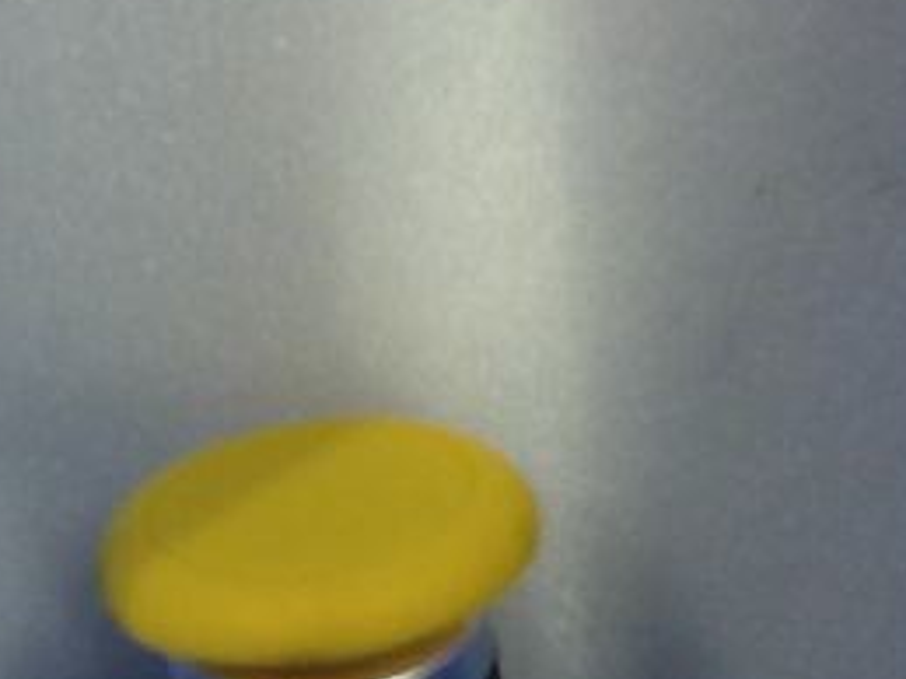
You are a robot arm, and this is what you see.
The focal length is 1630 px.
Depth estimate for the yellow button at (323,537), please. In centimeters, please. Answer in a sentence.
In camera coordinates, the yellow button at (323,537) has a depth of 15.5 cm.
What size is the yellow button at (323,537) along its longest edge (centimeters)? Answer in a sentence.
In real life, the yellow button at (323,537) is about 4.4 cm long.
